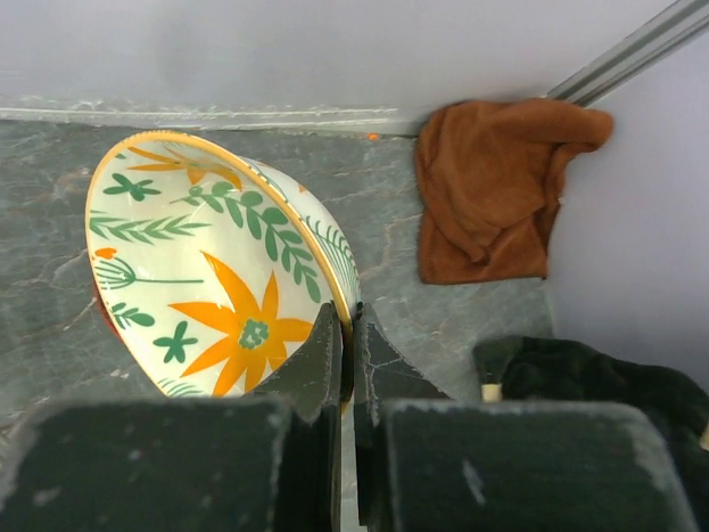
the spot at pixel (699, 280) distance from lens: 43.7 centimeters
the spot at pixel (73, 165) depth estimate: 36.1 centimeters
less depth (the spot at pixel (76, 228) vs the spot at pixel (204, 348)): The spot at pixel (204, 348)
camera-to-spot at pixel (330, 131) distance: 47.1 centimeters
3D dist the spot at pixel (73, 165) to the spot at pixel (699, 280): 58.7 centimeters
